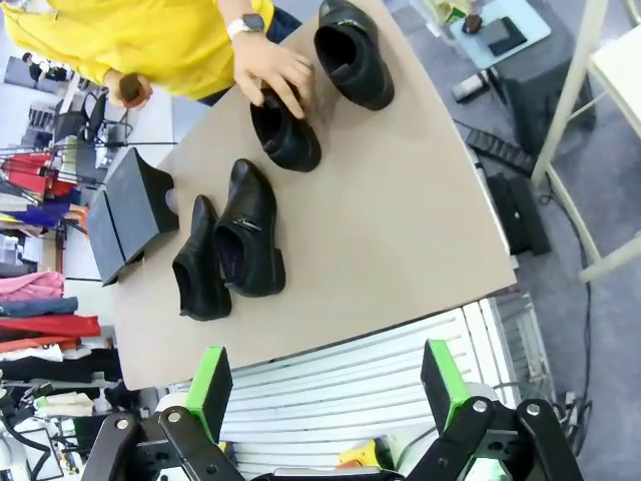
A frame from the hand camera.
Based on this photo, what's the distance between point (406, 462) and point (410, 455) (millimeters)?

16 mm

Q: distance between point (380, 172) and point (236, 191)?
(a) 272 mm
(b) 488 mm

(a) 272 mm

If you measured straight from point (590, 395) to point (500, 67) with a ruler, what would you get?
(a) 517 mm
(b) 1081 mm
(c) 247 mm

(b) 1081 mm

I'd like the distance from the camera to point (500, 67).
(a) 1248 mm
(b) 329 mm
(c) 513 mm
(d) 800 mm

(d) 800 mm

Which is nearer to the camera, would you say: point (69, 357) or point (236, 191)?
(a) point (69, 357)
(b) point (236, 191)

(b) point (236, 191)

Which lies at a shorter distance from the camera: point (410, 455) or point (590, 395)?
(a) point (590, 395)
(b) point (410, 455)

(b) point (410, 455)

Estimate the camera's range to point (380, 172).
(a) 1309 mm
(b) 824 mm
(c) 327 mm
(d) 519 mm

(d) 519 mm

